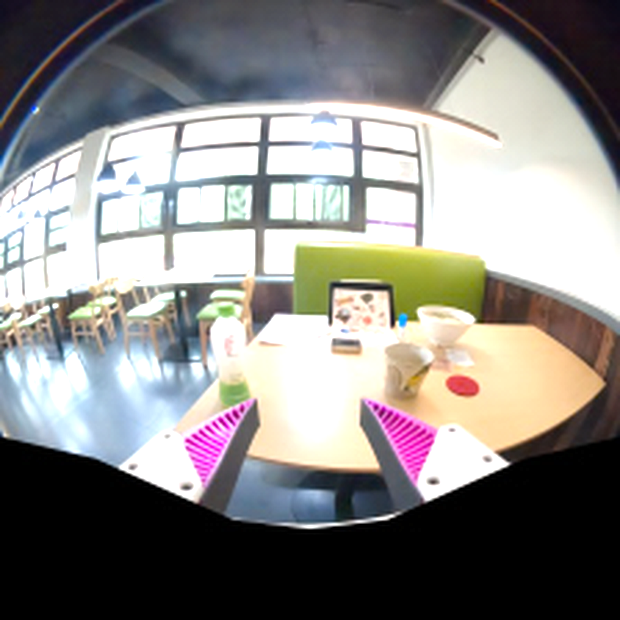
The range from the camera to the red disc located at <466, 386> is 45.6cm.
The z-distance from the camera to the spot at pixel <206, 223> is 307.6cm.
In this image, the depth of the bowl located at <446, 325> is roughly 62.5cm.
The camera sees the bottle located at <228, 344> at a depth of 38.8cm.
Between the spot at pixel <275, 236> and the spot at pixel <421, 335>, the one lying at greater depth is the spot at pixel <275, 236>.
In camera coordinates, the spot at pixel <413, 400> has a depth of 44.0cm.
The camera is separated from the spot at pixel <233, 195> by 303.9cm.
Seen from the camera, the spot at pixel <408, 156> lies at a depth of 304.2cm.
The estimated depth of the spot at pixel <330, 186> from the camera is 316.9cm.
